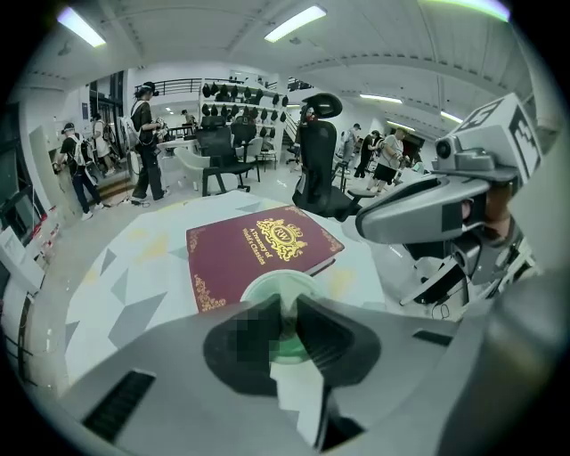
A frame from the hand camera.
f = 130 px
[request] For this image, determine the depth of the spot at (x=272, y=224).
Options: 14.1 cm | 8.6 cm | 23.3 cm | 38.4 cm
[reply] 23.3 cm
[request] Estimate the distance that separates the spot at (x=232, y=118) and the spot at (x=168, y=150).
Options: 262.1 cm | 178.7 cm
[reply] 178.7 cm
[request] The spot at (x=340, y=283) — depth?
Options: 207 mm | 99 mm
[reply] 207 mm
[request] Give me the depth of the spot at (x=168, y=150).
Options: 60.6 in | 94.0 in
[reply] 94.0 in
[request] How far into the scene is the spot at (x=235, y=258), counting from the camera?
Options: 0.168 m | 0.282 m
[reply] 0.168 m
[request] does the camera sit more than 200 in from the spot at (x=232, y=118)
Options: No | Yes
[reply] No
